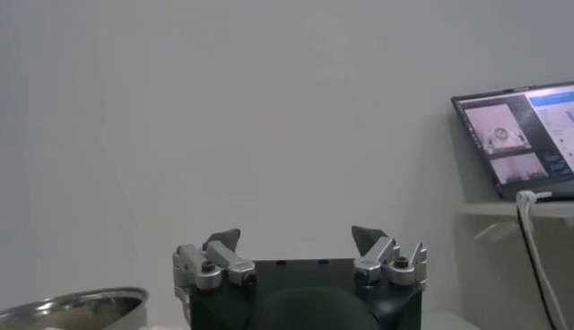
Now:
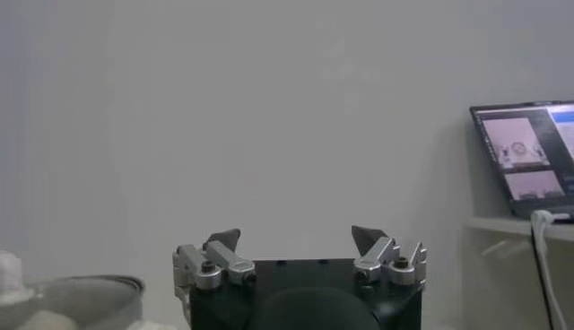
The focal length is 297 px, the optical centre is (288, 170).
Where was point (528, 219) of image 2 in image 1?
[514, 200]
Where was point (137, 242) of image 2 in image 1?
[136, 254]
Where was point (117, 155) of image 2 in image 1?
[109, 169]
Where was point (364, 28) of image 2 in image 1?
[344, 28]
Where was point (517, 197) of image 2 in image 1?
[503, 181]
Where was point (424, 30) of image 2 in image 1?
[402, 27]
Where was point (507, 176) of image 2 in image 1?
[492, 161]
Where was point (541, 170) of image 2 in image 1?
[524, 154]
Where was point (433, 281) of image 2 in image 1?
[430, 269]
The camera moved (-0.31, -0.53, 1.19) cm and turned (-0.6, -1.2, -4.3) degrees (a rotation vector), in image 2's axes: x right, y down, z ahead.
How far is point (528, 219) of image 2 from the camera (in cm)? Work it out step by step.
Match in image 1: (514, 200)
Lens distortion: small
With the camera's turn undone = (514, 200) rotated by (0.6, 1.2, 4.3) degrees = (521, 215)
Shift in x = 521 - 528 = -7 px, too small to triangulate
Depth ~ 58.4 cm
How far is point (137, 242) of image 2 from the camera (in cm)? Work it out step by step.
Match in image 1: (136, 254)
Lens distortion: small
With the camera's turn undone = (136, 254) rotated by (0.6, 1.2, 4.3) degrees = (139, 239)
Shift in y = 239 - 242 = -3 px, too small to triangulate
Depth ~ 61.2 cm
